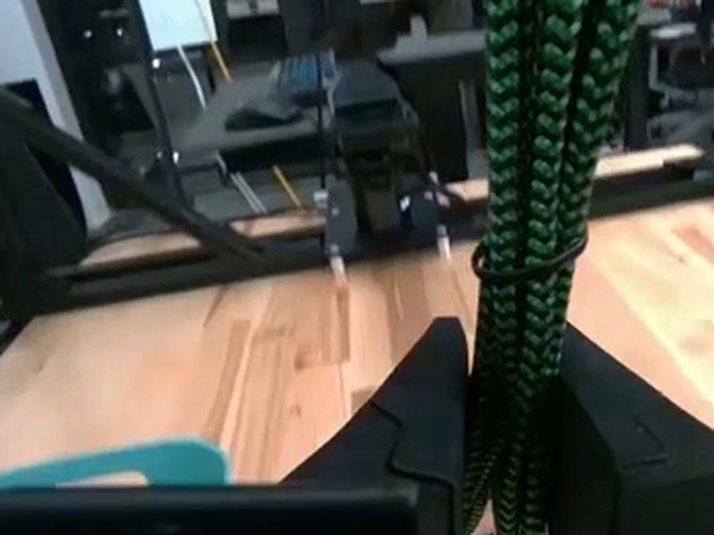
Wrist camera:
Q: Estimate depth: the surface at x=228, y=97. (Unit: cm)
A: That's 126.1 cm.
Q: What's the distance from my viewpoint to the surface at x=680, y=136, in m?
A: Around 3.071 m.
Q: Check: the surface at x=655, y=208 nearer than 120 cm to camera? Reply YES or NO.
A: YES
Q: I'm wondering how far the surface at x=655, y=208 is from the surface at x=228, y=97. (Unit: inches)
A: I get 33.9 in.
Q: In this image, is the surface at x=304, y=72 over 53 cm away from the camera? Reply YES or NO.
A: YES
